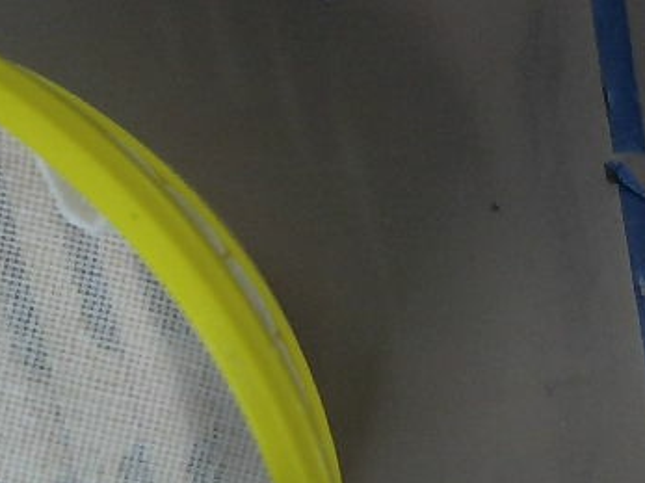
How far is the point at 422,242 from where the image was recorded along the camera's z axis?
262 millimetres

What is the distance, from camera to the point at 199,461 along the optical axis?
21.1cm

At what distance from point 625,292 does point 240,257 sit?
15.1 cm

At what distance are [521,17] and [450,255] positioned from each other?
7.2cm

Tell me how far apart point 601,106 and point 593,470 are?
11.1 centimetres

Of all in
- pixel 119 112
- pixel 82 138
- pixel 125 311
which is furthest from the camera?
pixel 119 112

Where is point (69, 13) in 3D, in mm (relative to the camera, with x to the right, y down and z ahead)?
(-73, -65, 249)

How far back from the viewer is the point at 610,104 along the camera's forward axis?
26.4 centimetres

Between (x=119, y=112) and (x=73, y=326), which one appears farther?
(x=119, y=112)

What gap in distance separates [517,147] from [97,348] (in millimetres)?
136

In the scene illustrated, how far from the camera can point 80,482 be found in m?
0.215

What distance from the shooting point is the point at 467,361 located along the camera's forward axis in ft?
0.872

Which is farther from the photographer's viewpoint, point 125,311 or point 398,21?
point 398,21

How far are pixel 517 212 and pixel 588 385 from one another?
0.190ft

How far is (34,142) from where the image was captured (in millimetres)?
129

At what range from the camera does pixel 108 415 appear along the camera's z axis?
0.701 feet

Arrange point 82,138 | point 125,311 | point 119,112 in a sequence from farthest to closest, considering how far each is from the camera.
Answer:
point 119,112 > point 125,311 > point 82,138

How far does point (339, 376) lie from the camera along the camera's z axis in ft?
0.861

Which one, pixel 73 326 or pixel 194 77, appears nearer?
pixel 73 326

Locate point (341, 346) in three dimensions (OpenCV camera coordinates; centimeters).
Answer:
(0.6, 3.2, 26.2)

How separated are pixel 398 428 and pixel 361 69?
0.108 meters

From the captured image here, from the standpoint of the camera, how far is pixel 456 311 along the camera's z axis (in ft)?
0.867

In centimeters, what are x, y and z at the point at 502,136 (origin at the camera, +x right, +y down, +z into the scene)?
(5.3, -3.1, 26.2)
